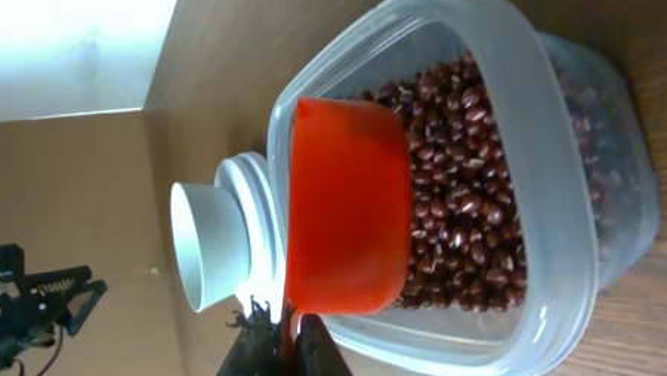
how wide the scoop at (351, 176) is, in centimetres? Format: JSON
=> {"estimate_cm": 2.8}
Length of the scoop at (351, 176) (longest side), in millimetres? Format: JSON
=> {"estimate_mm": 51}
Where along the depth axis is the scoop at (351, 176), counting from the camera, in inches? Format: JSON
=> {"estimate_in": 4.3}
